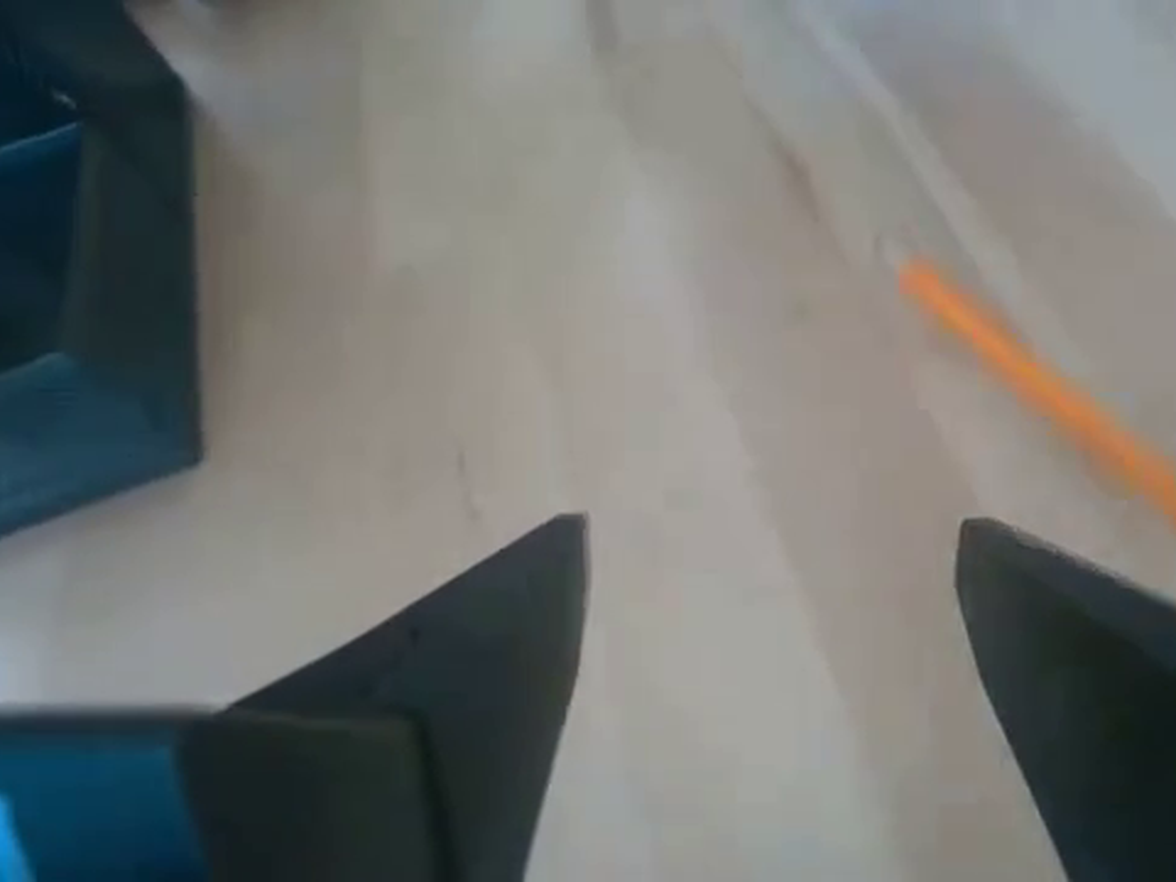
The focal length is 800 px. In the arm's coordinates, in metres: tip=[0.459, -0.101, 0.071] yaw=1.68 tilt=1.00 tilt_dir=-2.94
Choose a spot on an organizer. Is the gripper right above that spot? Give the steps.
Organizer: at (89, 368)
Where the gripper would land: (800, 739)
Error right in the picture ≈ -0.167 m
Error up in the picture ≈ 0.078 m
Picture right, in the arm's axes = (cos(yaw), sin(yaw)) = (cos(1.68), sin(1.68)) = (-0.109, 0.994)
Picture up, in the arm's axes = (-sin(yaw), cos(yaw)) = (-0.994, -0.109)
Move = error right × picture right + error up × picture up = -0.167 × (-0.109, 0.994) + 0.078 × (-0.994, -0.109) = (-0.059, -0.175) m
Goal = tip + move = (0.459, -0.101) + (-0.059, -0.175) = (0.400, -0.276) m
Length of the move = √((-0.059)² + (-0.175)²) = 0.185 m
Lined up (within 0.02 m)? 0.185 ≥ 0.02, so no
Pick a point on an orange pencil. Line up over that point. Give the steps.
Orange pencil: at (1123, 466)
Where the gripper would land: (800, 739)
Error right in the picture ≈ 0.083 m
Error up in the picture ≈ 0.061 m
Picture right, in the arm's axes = (cos(yaw), sin(yaw)) = (cos(1.68), sin(1.68)) = (-0.109, 0.994)
Picture up, in the arm's axes = (-sin(yaw), cos(yaw)) = (-0.994, -0.109)
Move = error right × picture right + error up × picture up = 0.083 × (-0.109, 0.994) + 0.061 × (-0.994, -0.109) = (-0.070, 0.076) m
Goal = tip + move = (0.459, -0.101) + (-0.070, 0.076) = (0.389, -0.025) m
Length of the move = √((-0.070)² + 0.076²) = 0.103 m
Lined up already (within 0.02 m)? 0.103 ≥ 0.02, so no
